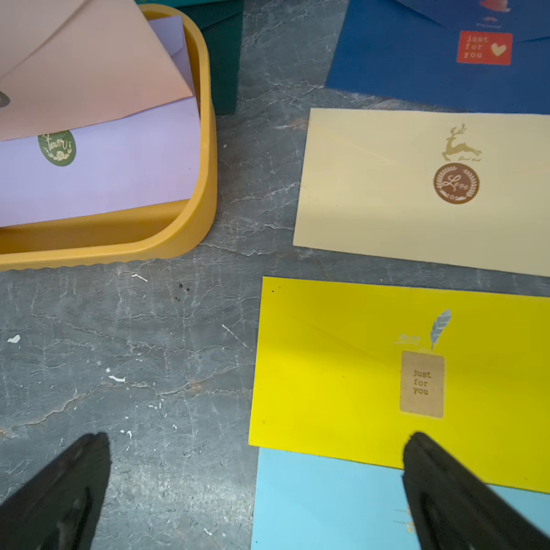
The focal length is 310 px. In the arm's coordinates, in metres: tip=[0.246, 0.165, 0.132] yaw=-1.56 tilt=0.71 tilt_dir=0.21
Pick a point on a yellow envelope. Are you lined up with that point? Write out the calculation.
Yellow envelope: at (509, 193)
Where the gripper would land, going straight down: (286, 394)
Gap right in the image ≈ 0.158 m
Gap up in the image ≈ 0.130 m
Image right, in the arm's axes = (cos(yaw), sin(yaw)) = (cos(-1.56), sin(-1.56)) = (0.011, -1.000)
Image up, in the arm's axes = (-sin(yaw), cos(yaw)) = (1.000, 0.011)
Move = gap right × image right + gap up × image up = 0.158 × (0.011, -1.000) + 0.130 × (1.000, 0.011) = (0.132, -0.157) m
New position = tip + move = (0.246, 0.165) + (0.132, -0.157) = (0.378, 0.008) m
Distance to move = √(0.132² + (-0.157)²) = 0.205 m
Lined up (within 0.02 m)? 0.205 ≥ 0.02, so no
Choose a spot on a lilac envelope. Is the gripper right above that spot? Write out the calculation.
Lilac envelope: at (121, 164)
Where the gripper would land, going straight down: (286, 394)
Gap right in the image ≈ -0.123 m
Gap up in the image ≈ 0.156 m
Image right, in the arm's axes = (cos(yaw), sin(yaw)) = (cos(-1.56), sin(-1.56)) = (0.011, -1.000)
Image up, in the arm's axes = (-sin(yaw), cos(yaw)) = (1.000, 0.011)
Move = gap right × image right + gap up × image up = -0.123 × (0.011, -1.000) + 0.156 × (1.000, 0.011) = (0.155, 0.125) m
New position = tip + move = (0.246, 0.165) + (0.155, 0.125) = (0.401, 0.290) m
Distance to move = √(0.155² + 0.125²) = 0.199 m
Lined up (within 0.02 m)? 0.199 ≥ 0.02, so no
